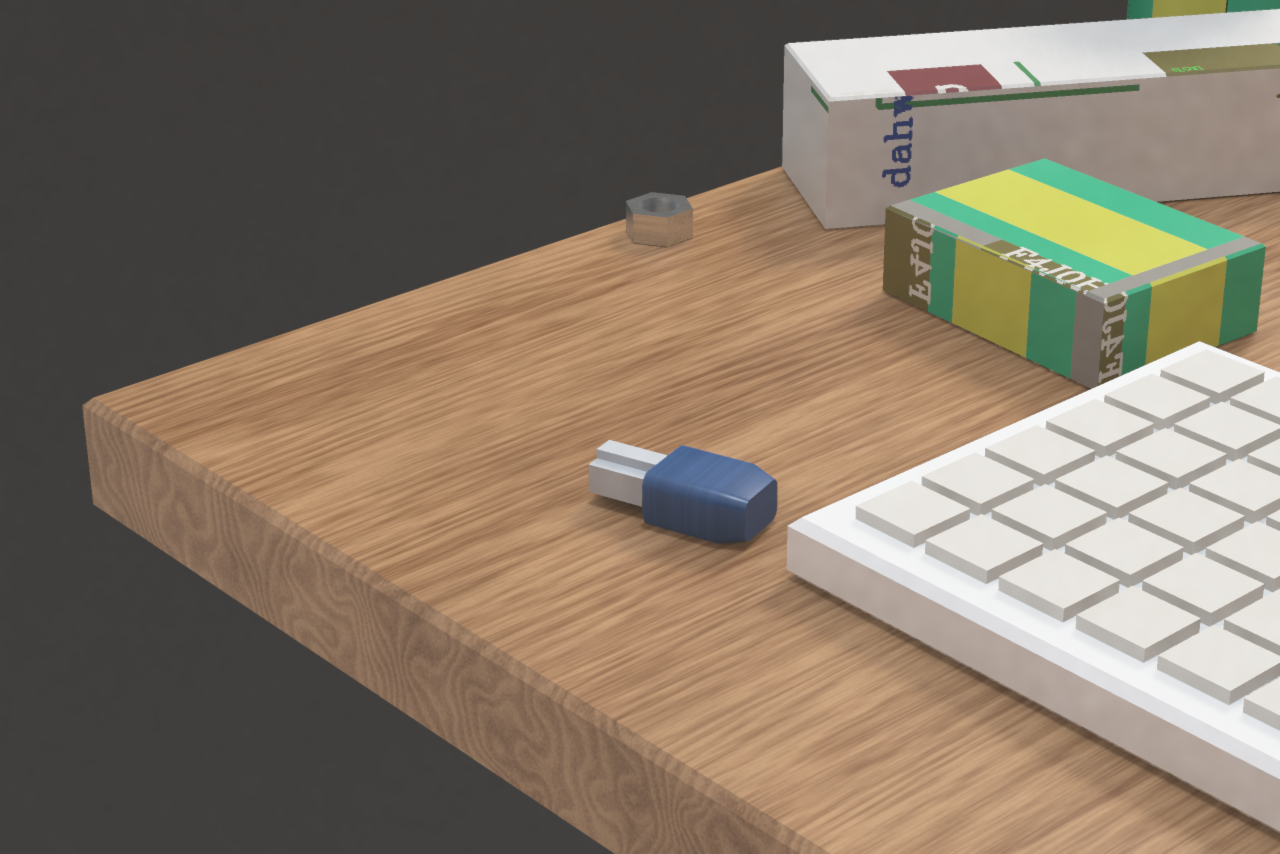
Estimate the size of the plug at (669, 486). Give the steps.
Physical size ~ 4.1 cm
Edge pixels: (589, 465), (775, 514)
Size in pixels = sqrt((775 - 589)**2 + (514 - 465)**2) = 192 px
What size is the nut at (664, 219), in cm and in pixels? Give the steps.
Physical size ~ 1.7 cm
Edge pixels: (626, 219), (692, 219)
Size in pixels = 692 - 626 = 66 px
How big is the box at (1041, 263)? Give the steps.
Physical size ~ 8.9 cm
Edge pixels: (892, 205), (1236, 339)
Size in pixels = sqrt((1236 - 892)**2 + (339 - 205)**2) = 369 px
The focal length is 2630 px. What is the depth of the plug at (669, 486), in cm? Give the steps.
Distance from the camera = focal length * physical size / size in pixels = 2630 * 4.1 / 192 = 56.2 cm
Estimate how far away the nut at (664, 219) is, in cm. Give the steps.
Distance from the camera = focal length * physical size / size in pixels = 2630 * 1.7 / 66 = 67.7 cm
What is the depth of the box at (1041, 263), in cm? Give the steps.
Distance from the camera = focal length * physical size / size in pixels = 2630 * 8.9 / 369 = 63.4 cm
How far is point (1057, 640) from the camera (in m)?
0.481
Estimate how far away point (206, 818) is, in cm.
113.3
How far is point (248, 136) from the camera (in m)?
1.028
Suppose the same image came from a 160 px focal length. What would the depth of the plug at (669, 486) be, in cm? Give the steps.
Distance from the camera = focal length * physical size / size in pixels = 160 * 4.1 / 192 = 3.4 cm
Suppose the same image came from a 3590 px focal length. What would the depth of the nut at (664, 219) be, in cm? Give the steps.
Distance from the camera = focal length * physical size / size in pixels = 3590 * 1.7 / 66 = 92.5 cm
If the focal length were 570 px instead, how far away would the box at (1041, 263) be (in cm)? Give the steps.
Distance from the camera = focal length * physical size / size in pixels = 570 * 8.9 / 369 = 13.7 cm
